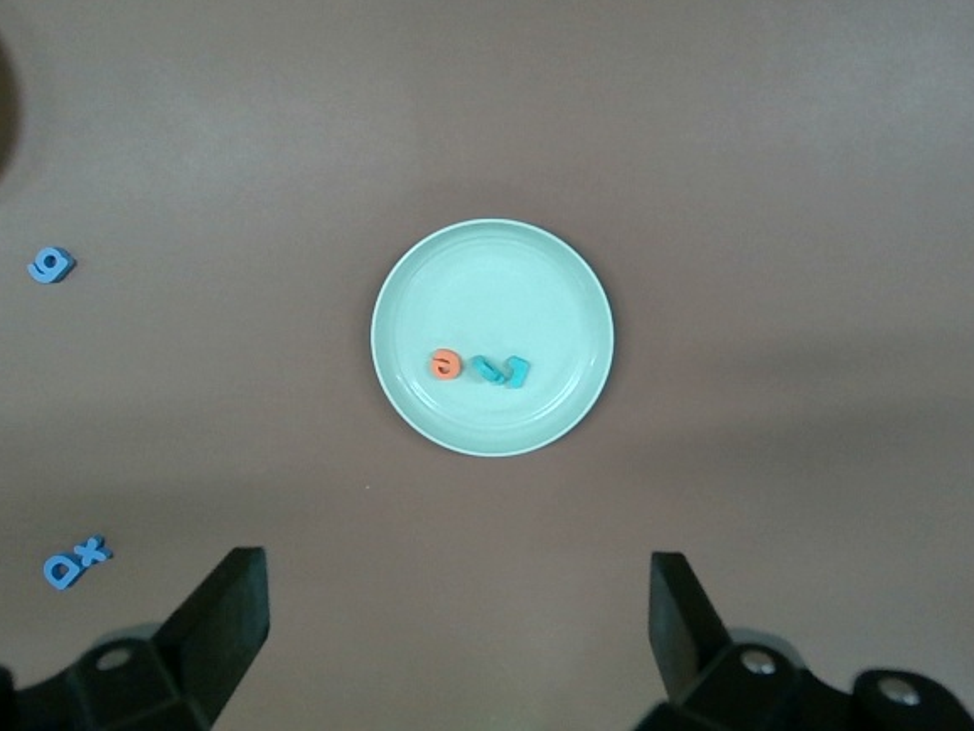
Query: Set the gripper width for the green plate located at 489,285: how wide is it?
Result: I'd estimate 199 millimeters.
